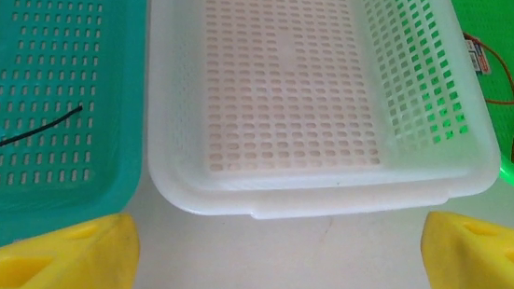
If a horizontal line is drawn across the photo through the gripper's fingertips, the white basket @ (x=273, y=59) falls above it.
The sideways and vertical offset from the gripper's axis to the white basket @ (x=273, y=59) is 0.4 cm left and 6.1 cm down.
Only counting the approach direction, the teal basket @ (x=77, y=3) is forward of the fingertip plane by 29.1 cm.
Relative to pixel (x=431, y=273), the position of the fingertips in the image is higher.
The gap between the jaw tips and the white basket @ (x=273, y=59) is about 30.3 cm.
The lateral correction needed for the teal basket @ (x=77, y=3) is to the left.
